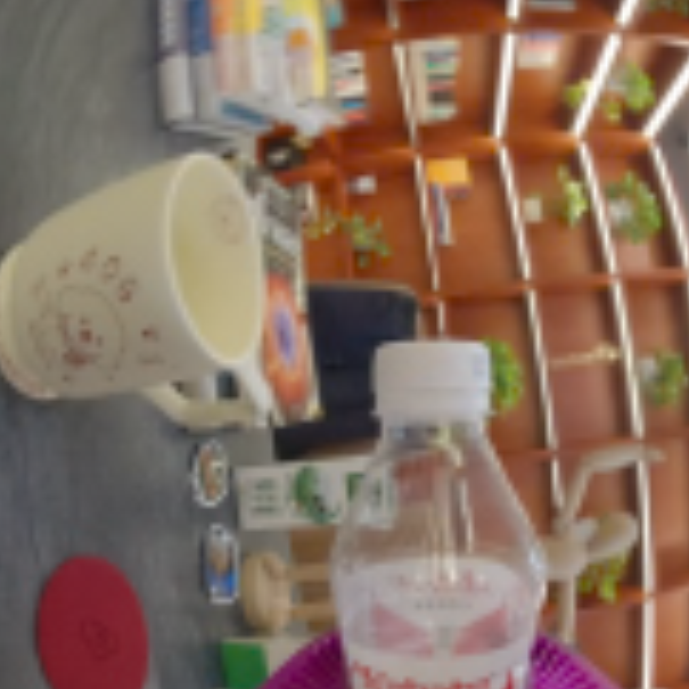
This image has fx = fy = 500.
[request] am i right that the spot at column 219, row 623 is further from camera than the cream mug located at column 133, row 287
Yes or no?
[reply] Yes.
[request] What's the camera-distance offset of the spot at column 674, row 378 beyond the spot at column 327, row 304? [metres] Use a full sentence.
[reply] With the spot at column 327, row 304 set to zero depth, the spot at column 674, row 378 sits at 0.934 m.
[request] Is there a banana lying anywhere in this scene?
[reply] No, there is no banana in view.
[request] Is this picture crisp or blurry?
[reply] Rather blurry and low-resolution
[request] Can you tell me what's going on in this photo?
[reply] A sideways view shows a grey table with a cream mug, a clear plastic bottle, books, a red disc and other small items, in front of large wooden shelves holding plants and books.
